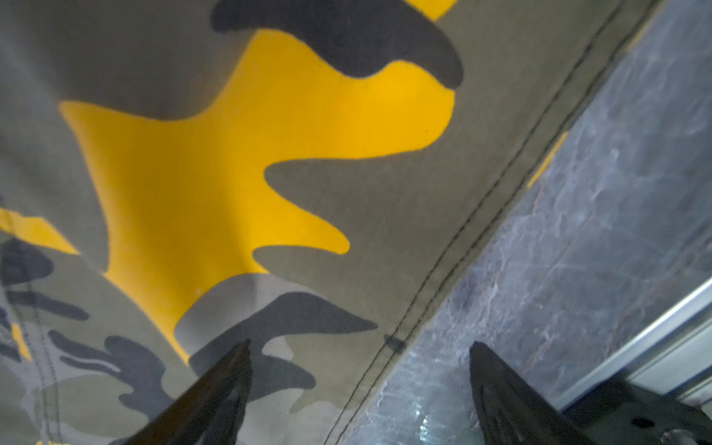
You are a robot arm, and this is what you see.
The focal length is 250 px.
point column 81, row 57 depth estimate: 0.07 meters
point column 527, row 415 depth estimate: 0.06 meters
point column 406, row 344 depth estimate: 0.11 meters
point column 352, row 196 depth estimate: 0.09 meters
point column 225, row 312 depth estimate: 0.11 meters
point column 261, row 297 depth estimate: 0.11 meters
